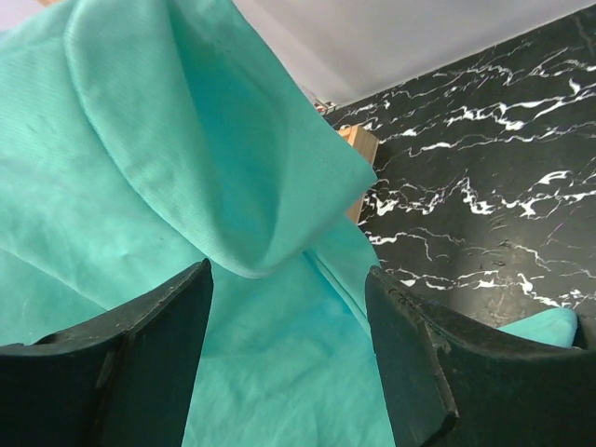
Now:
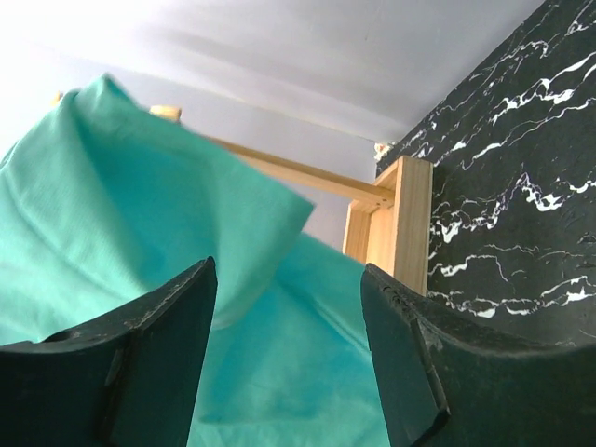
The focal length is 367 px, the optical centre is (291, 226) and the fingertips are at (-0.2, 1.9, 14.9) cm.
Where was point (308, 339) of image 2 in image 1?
[303, 290]
